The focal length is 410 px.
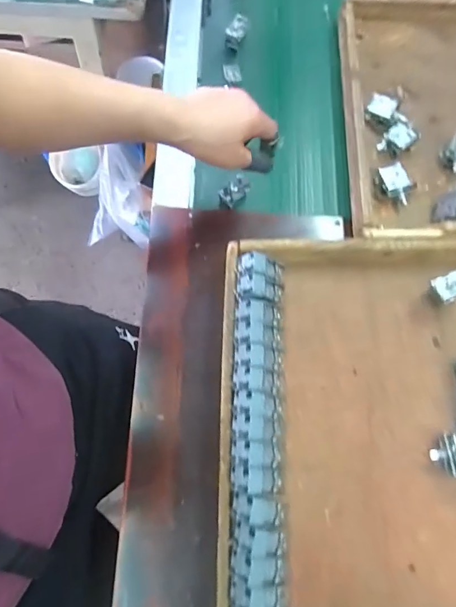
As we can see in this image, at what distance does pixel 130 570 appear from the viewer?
47.3cm

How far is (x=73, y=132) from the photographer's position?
0.363 metres

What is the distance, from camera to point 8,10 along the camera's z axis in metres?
0.603

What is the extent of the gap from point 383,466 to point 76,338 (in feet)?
1.198

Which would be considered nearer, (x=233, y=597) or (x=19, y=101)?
(x=19, y=101)

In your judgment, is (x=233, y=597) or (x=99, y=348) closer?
(x=233, y=597)

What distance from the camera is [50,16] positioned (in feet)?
2.022

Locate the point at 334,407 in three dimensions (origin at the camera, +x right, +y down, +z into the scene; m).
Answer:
(0.110, 0.112, 0.455)

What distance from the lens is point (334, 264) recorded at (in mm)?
498

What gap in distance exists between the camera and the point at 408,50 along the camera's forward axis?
2.117 ft

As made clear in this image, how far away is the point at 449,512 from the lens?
426 millimetres

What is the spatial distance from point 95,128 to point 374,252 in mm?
325

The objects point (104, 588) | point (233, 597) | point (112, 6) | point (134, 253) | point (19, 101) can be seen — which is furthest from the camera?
point (134, 253)

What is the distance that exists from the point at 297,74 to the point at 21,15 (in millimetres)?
429

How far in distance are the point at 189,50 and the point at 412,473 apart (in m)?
0.642

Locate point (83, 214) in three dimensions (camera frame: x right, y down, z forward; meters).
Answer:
(-0.460, -0.280, 1.260)

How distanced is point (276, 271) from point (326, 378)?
130 mm

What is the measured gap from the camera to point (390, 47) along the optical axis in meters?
0.645

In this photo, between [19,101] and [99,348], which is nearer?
[19,101]

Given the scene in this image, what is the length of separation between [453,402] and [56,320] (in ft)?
1.454

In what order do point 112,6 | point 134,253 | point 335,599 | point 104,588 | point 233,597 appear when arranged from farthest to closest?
point 134,253 → point 112,6 → point 104,588 → point 335,599 → point 233,597

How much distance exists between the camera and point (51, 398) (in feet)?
1.180

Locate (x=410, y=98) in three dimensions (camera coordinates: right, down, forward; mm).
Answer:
(251, -287, 621)
